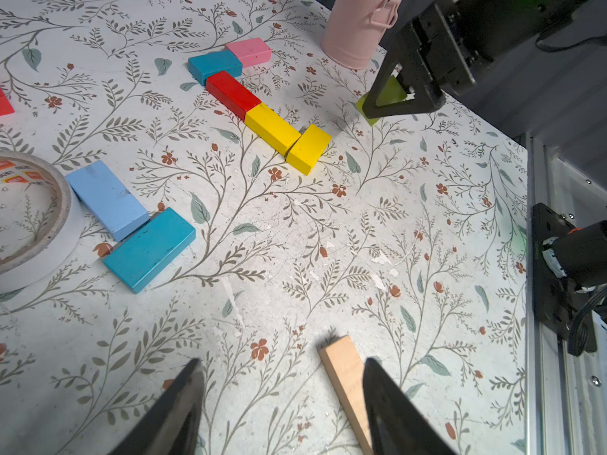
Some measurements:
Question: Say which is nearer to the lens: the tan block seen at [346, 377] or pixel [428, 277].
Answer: The tan block seen at [346, 377], by the look of it.

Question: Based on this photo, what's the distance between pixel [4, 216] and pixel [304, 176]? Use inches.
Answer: roughly 9.9 inches

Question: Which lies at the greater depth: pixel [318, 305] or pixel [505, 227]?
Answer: It's pixel [505, 227].

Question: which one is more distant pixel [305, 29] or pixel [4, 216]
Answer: Pixel [305, 29], I'd say.

